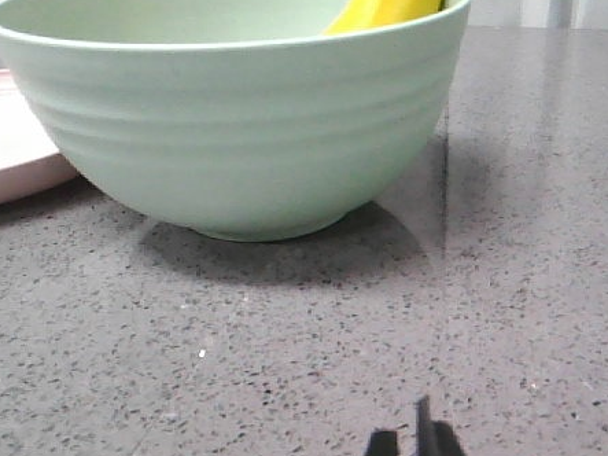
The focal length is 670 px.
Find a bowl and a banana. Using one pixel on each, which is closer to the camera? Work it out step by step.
Bowl: pixel (199, 98), depth ≈ 22.4 cm
Banana: pixel (375, 4), depth ≈ 30.7 cm
Comparison: 22.4 < 30.7
Closer: bowl
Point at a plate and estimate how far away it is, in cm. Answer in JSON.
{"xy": [3, 153], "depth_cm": 39.1}
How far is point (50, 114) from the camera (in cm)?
25.0
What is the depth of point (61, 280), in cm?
28.0
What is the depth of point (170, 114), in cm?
22.9
